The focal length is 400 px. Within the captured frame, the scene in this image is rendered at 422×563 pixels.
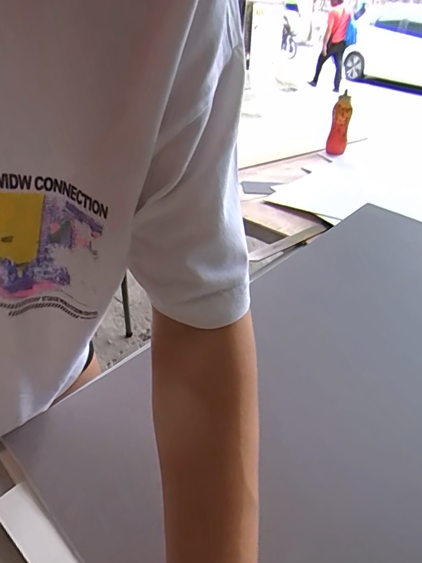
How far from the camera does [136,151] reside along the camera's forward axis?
0.708 feet

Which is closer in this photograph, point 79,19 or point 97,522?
point 79,19

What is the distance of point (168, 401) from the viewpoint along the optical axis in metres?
0.285

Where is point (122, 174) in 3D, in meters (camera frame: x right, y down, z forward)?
(-0.049, -0.059, 0.222)

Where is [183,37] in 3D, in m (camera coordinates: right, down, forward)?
(-0.013, -0.115, 0.190)

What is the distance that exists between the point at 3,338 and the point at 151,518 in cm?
19.6

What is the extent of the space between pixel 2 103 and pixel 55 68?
3.3cm

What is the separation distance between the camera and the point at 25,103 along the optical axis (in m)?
0.207

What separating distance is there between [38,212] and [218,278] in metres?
0.119

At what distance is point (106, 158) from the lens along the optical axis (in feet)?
0.724

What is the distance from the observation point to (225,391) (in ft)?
0.855

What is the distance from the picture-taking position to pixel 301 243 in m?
0.753

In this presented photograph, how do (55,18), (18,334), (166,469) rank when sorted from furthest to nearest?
(18,334)
(166,469)
(55,18)

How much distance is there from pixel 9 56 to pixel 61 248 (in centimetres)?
11.5

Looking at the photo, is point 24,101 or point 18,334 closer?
point 24,101

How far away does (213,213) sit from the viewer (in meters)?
0.238

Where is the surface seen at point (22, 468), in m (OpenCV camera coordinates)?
(-0.173, 0.172, 0.371)

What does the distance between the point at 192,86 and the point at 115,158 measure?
0.181 ft

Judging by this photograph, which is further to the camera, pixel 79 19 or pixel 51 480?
pixel 51 480

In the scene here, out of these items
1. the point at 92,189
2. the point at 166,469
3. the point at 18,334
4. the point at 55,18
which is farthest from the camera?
the point at 18,334

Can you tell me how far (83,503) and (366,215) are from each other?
27.12 inches

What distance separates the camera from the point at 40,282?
284mm

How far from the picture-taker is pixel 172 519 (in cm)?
26.4
